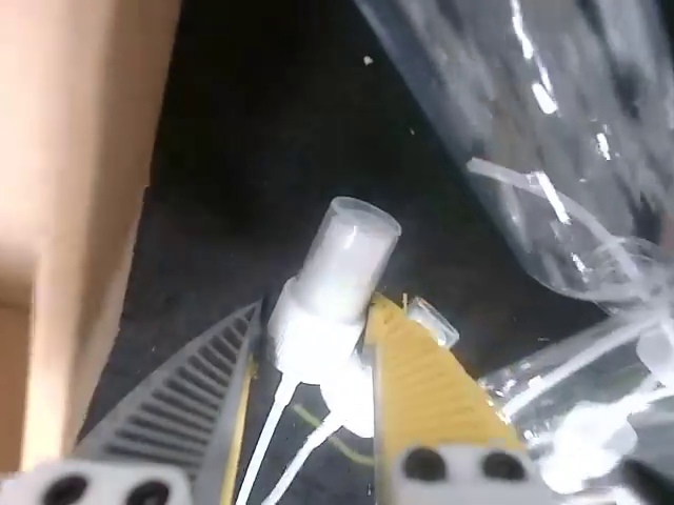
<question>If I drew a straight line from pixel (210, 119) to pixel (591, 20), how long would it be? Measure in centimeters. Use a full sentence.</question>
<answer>The 3D distance between pixel (210, 119) and pixel (591, 20) comes to 9.9 centimeters.</answer>
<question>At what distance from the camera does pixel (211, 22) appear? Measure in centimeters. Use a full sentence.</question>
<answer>In this image, the depth of pixel (211, 22) is roughly 11.8 centimeters.</answer>
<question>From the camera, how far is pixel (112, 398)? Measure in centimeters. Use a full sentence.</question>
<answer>The estimated depth of pixel (112, 398) from the camera is 17.9 centimeters.</answer>
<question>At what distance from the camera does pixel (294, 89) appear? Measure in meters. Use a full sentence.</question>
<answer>Pixel (294, 89) sits 0.126 meters from the camera.</answer>
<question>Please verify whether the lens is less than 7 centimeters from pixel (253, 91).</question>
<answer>No.</answer>
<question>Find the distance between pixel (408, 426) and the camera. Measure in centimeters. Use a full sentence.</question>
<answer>The camera sees pixel (408, 426) at a depth of 8.9 centimeters.</answer>
